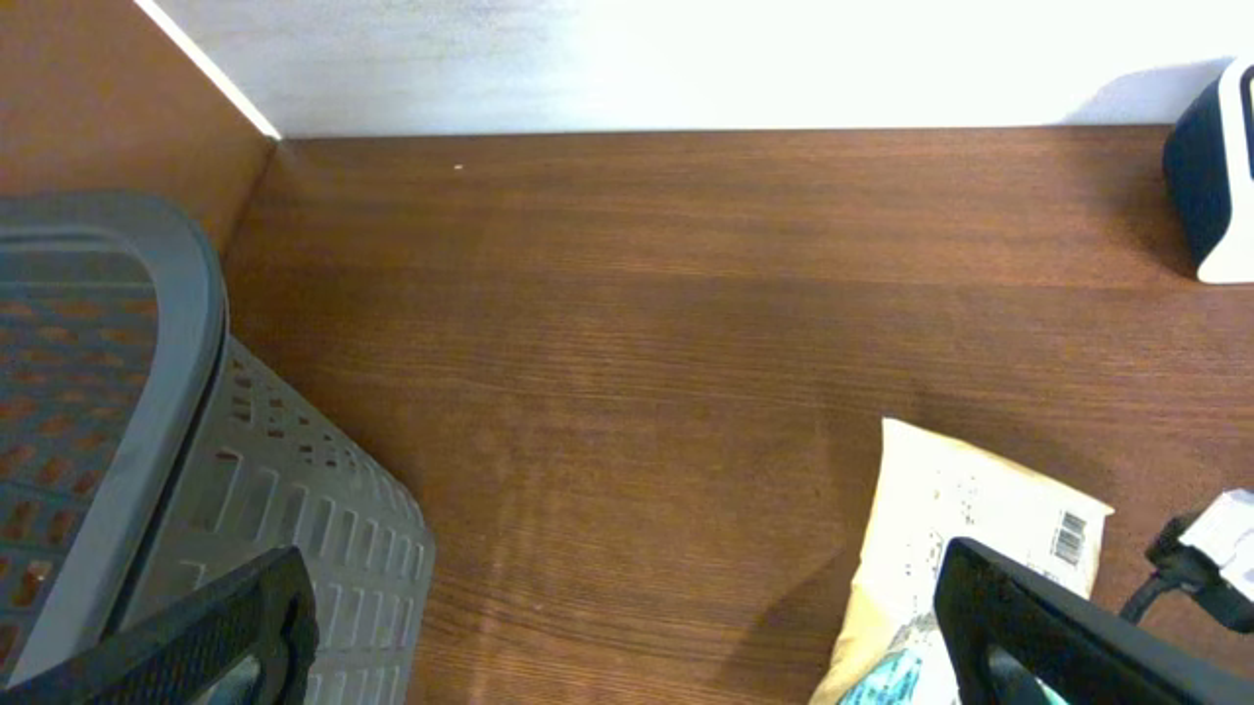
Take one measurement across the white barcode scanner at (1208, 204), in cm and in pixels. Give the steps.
Real size ≈ 13.1 cm
Opposite edges: (1208, 87), (1208, 282)
Apparent size = 282 − 87 = 195 px
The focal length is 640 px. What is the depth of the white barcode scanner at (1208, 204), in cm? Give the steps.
Distance from the camera = focal length × real size / apparent size = 640 × 13.1 / 195 = 43.0 cm
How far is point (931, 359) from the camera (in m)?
0.436
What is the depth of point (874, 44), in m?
0.464
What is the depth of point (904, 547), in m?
0.367
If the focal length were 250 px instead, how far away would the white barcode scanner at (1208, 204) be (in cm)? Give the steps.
Distance from the camera = focal length × real size / apparent size = 250 × 13.1 / 195 = 16.8 cm
